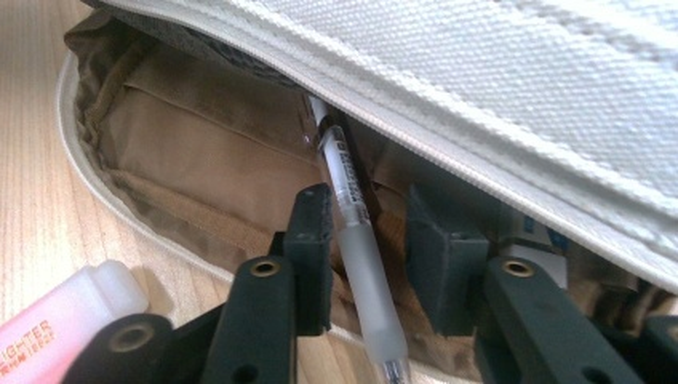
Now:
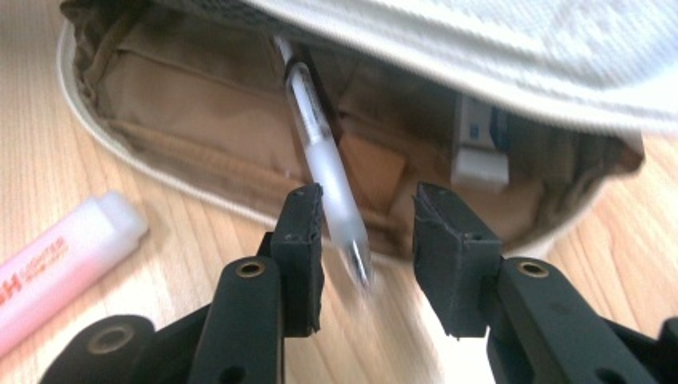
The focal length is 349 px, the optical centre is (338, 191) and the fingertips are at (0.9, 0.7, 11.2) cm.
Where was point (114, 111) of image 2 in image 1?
[117, 159]
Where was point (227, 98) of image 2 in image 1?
[248, 154]
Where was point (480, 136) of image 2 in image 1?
[535, 232]
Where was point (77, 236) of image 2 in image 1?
[64, 319]
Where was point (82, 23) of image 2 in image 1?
[87, 55]
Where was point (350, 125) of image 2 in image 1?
[386, 200]
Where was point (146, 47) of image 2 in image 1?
[158, 85]
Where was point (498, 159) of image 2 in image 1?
[555, 259]
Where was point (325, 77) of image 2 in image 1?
[359, 139]
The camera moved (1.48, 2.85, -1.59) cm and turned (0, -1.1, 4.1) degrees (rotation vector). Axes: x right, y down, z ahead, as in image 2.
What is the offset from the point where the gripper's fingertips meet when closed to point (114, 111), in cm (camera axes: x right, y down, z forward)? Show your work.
Match in image 1: (117, 159)
Lens distortion: small
With the camera's turn undone = (117, 159) rotated by (0, 1.1, -4.1) degrees = (125, 175)
Shift in y = 175 − 111 = 64 px
Pixels from centre = 175 − 191 = -16 px
Depth = (focal length × move down − pixels from centre × move ahead) ÷ shift = (349 × 2.85 − (-16) × (-1.59)) ÷ 64 = (994.65 − 25.44) ÷ 64 = 969.21 ÷ 64 = 15.1 cm
Right of the camera = (x − centre x) × depth ÷ focal length = (114 − 338) × 15.1 ÷ 349 = -9.7 cm
Down from the camera = (y − centre y) × depth ÷ focal length = (111 − 191) × 15.1 ÷ 349 = -3.5 cm
From the fingertips = (right, down, depth) − fingertips = (-9.7, -3.5, 15.1) − (0.9, 0.7, 11.2) = (-10.6, -4.2, 3.9) cm
Is that point where the fingertips would close? no
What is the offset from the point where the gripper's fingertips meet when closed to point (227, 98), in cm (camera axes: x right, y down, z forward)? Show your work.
Match in image 1: (248, 154)
Lens distortion: small
With the camera's turn undone = (248, 154) rotated by (0, 1.1, -4.1) degrees = (253, 160)
Shift in y = 160 − 98 = 62 px
Pixels from centre = 160 − 191 = -31 px
Depth = (focal length × move down − pixels from centre × move ahead) ÷ shift = (349 × 2.85 − (-31) × (-1.59)) ÷ 62 = (994.65 − 49.29) ÷ 62 = 945.36 ÷ 62 = 15.2 cm
Right of the camera = (x − centre x) × depth ÷ focal length = (227 − 338) × 15.2 ÷ 349 = -4.8 cm
Down from the camera = (y − centre y) × depth ÷ focal length = (98 − 191) × 15.2 ÷ 349 = -4.1 cm
From the fingertips = (right, down, depth) − fingertips = (-4.8, -4.1, 15.2) − (0.9, 0.7, 11.2) = (-5.7, -4.8, 4.0) cm
Is that point where the fingertips would close? no
